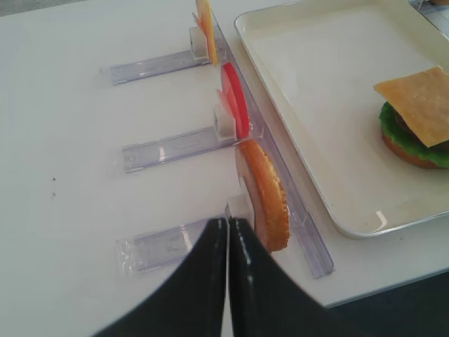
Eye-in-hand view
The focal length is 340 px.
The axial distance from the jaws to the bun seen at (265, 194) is 5.1 in.
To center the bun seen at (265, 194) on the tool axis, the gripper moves 1.2 in to the right and 2.2 in down.
